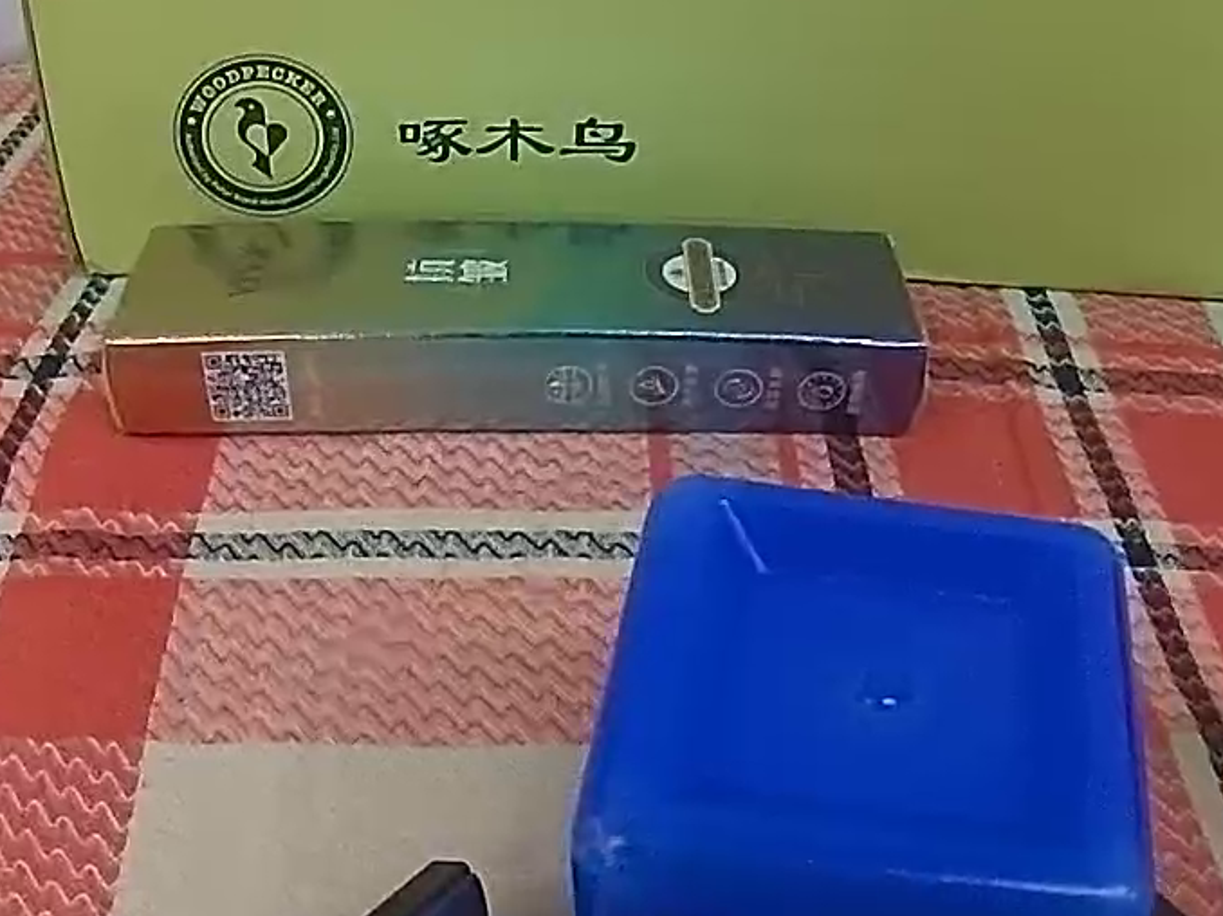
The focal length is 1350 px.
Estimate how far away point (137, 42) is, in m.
0.217
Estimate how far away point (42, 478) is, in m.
0.209
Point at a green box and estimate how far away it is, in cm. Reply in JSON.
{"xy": [1066, 83], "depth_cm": 24.5}
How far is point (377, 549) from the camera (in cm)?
20.9
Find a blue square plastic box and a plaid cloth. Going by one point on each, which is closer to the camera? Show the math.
Blue square plastic box: at (857, 832), depth ≈ 11.2 cm
Plaid cloth: at (4, 677), depth ≈ 18.1 cm
Compare the depths: 11.2 < 18.1
Closer: blue square plastic box
